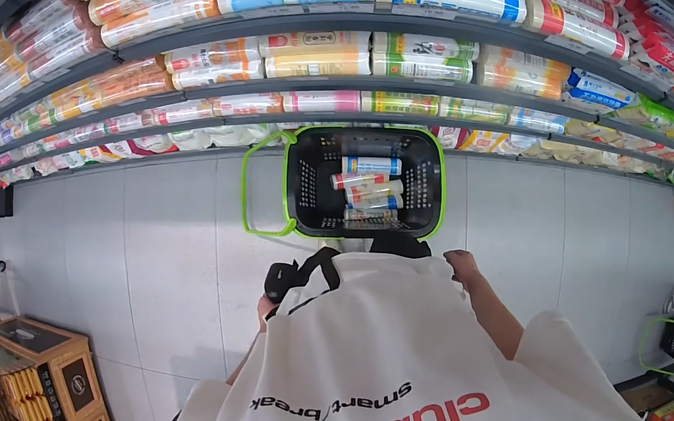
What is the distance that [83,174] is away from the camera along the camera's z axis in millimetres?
1549

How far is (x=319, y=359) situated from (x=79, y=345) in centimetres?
205.8

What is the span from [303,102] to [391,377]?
3.048 feet

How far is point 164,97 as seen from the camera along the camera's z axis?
0.806 m

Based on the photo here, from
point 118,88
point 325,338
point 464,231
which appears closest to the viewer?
point 325,338

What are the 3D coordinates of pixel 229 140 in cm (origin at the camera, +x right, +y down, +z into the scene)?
(-45.9, -30.9, 132.8)

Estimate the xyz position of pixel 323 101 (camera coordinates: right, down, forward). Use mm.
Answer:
(-42, -357, 1013)

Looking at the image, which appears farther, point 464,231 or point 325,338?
point 464,231

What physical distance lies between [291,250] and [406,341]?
1.376 meters

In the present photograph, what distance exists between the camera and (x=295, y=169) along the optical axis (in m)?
1.096

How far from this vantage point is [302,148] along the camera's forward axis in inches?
42.70

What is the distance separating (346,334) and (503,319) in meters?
0.293

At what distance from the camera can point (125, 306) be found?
5.161ft

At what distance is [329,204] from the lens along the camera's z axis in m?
1.436

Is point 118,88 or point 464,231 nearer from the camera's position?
point 118,88

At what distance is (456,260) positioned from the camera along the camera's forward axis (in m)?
0.663

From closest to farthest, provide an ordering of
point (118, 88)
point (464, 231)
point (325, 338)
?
1. point (325, 338)
2. point (118, 88)
3. point (464, 231)

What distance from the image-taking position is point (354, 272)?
21.90 inches

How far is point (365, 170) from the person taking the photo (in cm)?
137.2

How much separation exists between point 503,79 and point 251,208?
48.18 inches

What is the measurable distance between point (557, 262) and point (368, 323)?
159.7 cm

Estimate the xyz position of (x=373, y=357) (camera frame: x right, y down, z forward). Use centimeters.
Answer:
(3.6, 14.1, 29.0)
